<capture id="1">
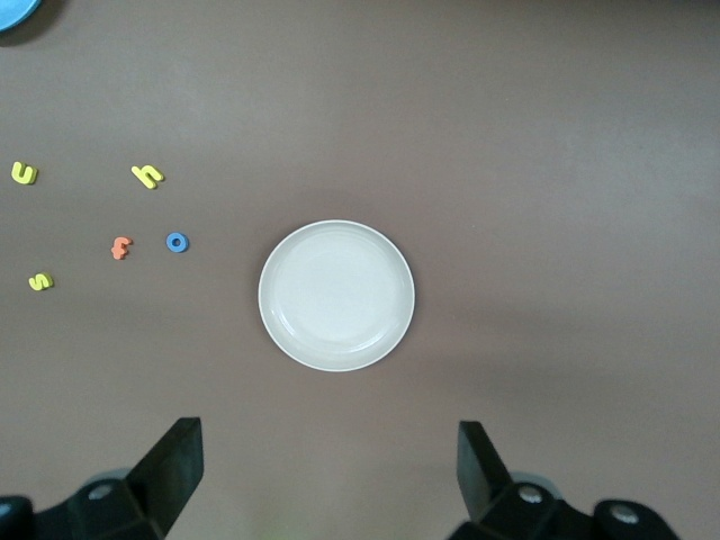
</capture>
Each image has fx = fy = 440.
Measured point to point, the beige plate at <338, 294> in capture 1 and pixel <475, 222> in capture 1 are 20.0cm apart.
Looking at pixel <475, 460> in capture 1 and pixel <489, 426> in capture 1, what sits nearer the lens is pixel <475, 460> in capture 1.
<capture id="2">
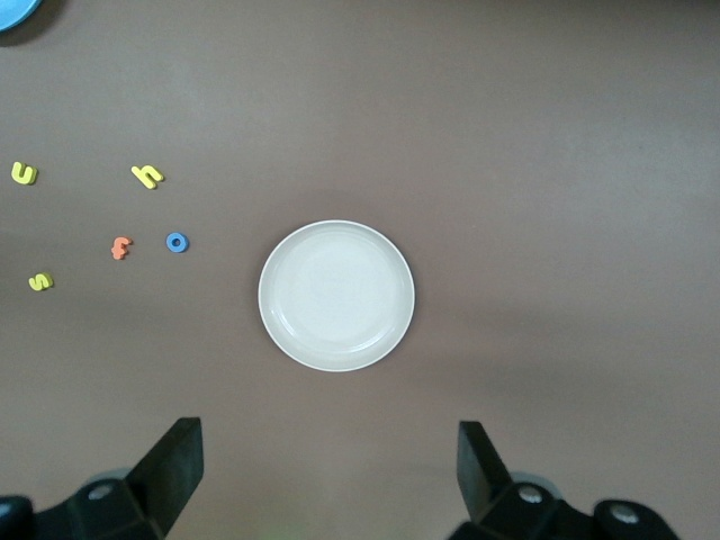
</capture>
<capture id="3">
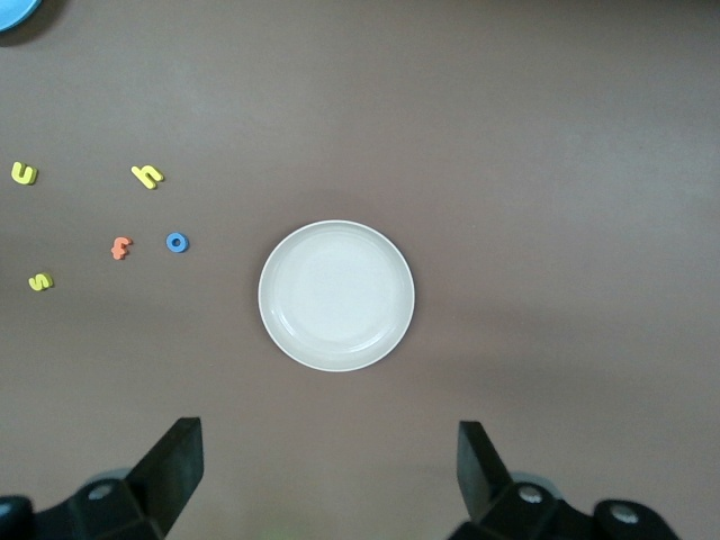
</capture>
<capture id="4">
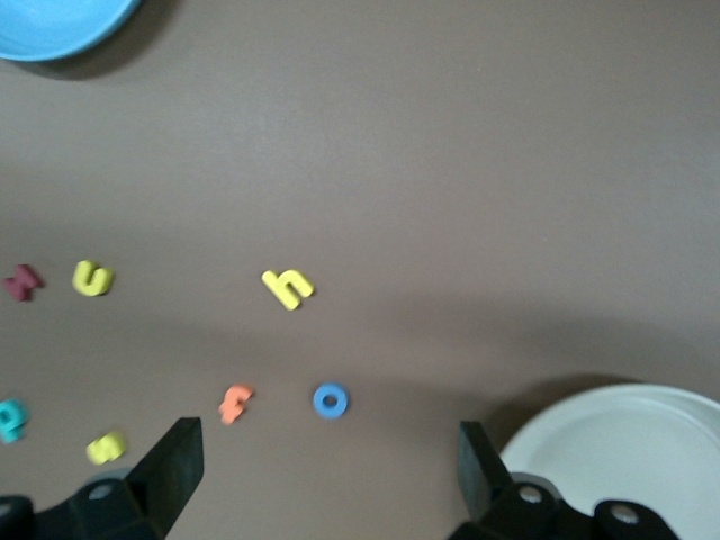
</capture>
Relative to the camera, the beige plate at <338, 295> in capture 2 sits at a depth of 57.1cm.
